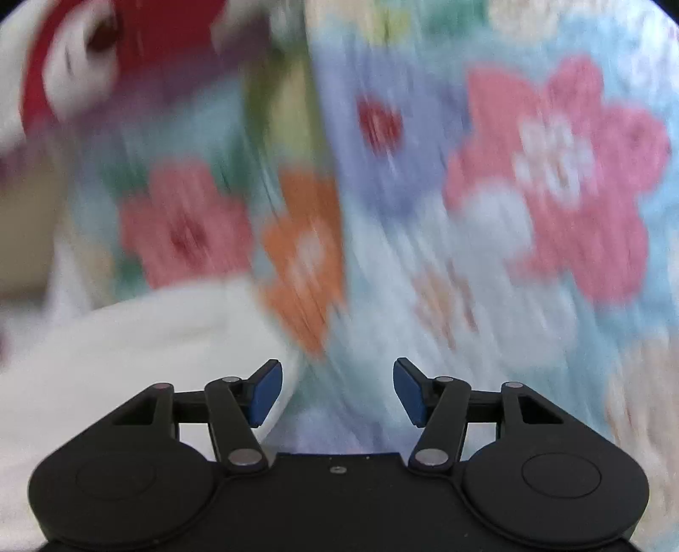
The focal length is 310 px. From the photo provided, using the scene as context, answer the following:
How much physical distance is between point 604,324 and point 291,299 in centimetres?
25.0

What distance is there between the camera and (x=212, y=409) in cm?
7.3

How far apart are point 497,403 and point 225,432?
7.2 centimetres

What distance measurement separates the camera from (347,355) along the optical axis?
0.232 metres

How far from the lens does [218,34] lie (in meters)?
0.187

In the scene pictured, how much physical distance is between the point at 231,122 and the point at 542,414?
30.7 centimetres

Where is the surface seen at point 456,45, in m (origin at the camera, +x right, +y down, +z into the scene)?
(0.093, -0.195, 0.178)

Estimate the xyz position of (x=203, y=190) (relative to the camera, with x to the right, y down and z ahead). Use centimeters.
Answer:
(-12.9, -10.0, 27.6)

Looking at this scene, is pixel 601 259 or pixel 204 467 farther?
pixel 601 259

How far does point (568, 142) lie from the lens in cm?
14.0

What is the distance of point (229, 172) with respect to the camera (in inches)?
10.91

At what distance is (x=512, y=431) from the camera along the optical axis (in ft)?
0.201

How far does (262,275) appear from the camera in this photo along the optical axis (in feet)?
1.098

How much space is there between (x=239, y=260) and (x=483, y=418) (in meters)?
0.294

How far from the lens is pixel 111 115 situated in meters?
0.185

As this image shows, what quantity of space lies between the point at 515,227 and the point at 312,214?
7.02 inches

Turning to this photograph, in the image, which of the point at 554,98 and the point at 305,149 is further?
the point at 305,149

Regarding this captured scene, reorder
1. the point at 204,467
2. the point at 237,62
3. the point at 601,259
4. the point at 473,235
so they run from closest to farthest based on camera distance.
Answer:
the point at 204,467
the point at 601,259
the point at 473,235
the point at 237,62

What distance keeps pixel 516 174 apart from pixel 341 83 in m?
0.141

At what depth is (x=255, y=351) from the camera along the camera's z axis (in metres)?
0.300

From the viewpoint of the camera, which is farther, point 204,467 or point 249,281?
point 249,281

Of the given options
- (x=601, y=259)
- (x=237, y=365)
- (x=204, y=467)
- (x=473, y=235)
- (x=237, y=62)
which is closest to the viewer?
(x=204, y=467)

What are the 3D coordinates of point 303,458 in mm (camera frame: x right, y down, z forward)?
(-7, 33, 58)
